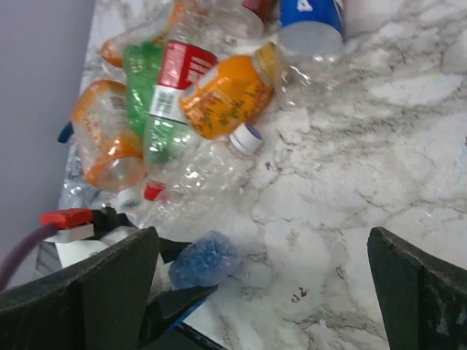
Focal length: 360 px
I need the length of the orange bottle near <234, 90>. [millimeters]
Approximately 108 millimetres.
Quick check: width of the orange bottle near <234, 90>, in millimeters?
Approximately 62 millimetres.
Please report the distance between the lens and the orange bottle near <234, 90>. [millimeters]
Approximately 360 millimetres.
